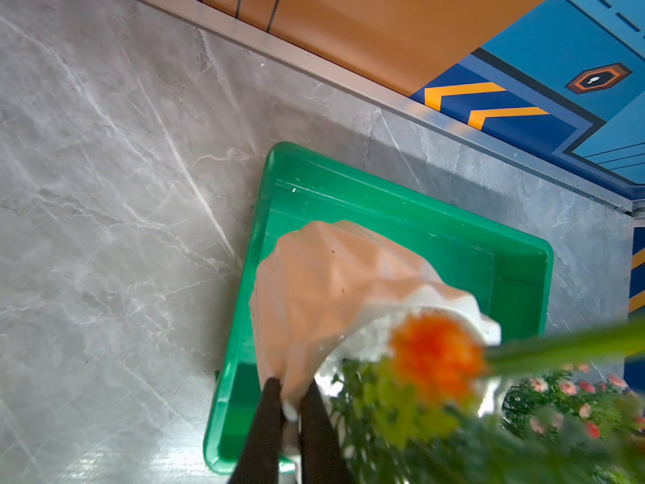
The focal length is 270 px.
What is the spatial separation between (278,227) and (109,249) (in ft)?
0.501

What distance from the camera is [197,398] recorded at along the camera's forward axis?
248 millimetres

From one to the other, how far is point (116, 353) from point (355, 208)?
269mm

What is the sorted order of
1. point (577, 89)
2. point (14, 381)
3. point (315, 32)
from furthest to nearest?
point (577, 89) > point (315, 32) > point (14, 381)

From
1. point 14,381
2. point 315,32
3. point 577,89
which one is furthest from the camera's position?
point 577,89

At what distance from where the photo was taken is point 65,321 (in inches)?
8.01

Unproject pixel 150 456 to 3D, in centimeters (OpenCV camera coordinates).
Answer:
(-15.5, 18.1, 23.1)

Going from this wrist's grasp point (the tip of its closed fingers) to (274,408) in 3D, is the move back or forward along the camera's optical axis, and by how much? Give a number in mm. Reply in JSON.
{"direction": "back", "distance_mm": 19}

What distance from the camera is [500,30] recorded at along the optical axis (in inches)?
10.86

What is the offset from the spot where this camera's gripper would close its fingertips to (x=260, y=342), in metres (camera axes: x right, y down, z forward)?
(-0.017, -0.008, 0.021)

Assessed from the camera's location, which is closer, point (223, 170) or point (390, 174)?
point (223, 170)

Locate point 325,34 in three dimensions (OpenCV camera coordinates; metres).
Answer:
(0.002, -0.215, 0.300)

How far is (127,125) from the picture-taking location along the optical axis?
0.731ft

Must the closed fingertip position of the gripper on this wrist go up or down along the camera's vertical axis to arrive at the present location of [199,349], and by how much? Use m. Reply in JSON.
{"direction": "down", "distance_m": 0.046}

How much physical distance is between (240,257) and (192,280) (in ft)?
0.160

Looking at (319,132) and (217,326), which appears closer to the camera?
(217,326)

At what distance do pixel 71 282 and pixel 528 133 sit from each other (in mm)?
593

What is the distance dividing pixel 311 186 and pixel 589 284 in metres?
0.534

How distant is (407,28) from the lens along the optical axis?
11.11 inches

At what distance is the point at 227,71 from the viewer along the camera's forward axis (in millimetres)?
261

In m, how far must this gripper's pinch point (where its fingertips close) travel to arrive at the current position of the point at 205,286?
0.186

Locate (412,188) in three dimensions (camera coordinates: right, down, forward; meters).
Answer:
(0.111, -0.064, 0.357)

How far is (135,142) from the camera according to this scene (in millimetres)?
226

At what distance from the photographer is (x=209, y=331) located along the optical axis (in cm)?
25.3

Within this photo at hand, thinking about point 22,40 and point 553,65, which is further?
point 553,65

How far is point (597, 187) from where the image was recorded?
55.6 cm

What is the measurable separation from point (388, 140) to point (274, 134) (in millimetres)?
145
